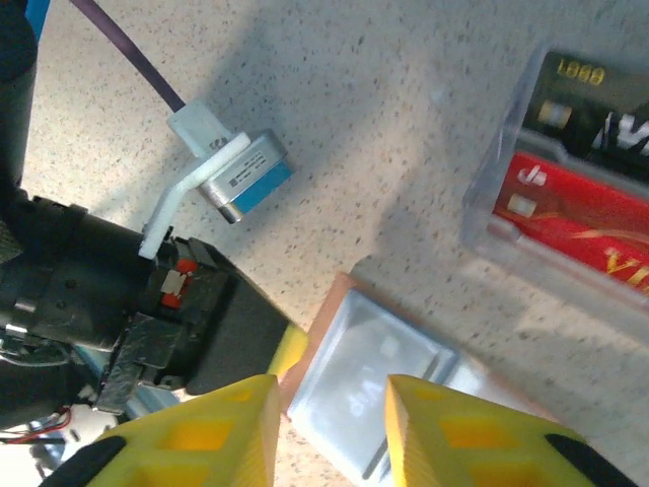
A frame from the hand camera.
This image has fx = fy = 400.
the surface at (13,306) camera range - 15 centimeters.
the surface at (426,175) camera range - 23 centimeters.
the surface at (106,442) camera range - 6 centimeters.
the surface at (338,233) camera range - 25 centimeters.
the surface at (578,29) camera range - 19 centimeters.
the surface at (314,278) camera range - 26 centimeters.
